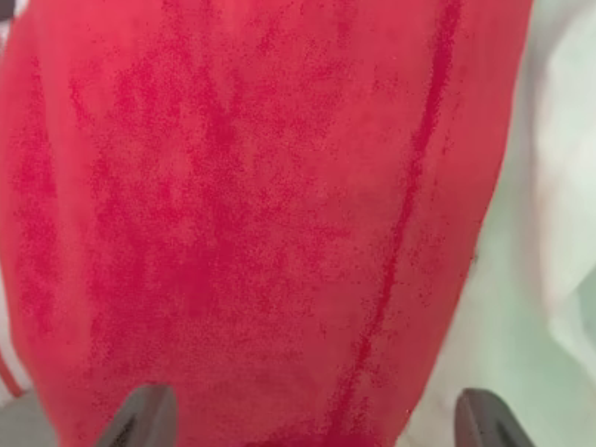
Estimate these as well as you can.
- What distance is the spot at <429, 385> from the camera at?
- 6.3 in from the camera.
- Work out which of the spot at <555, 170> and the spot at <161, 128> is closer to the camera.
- The spot at <161, 128> sits closer.
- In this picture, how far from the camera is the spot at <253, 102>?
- It's about 5.2 in away.
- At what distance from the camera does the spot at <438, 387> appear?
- I'd estimate 6.4 in.
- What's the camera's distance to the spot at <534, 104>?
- That's 6.2 in.
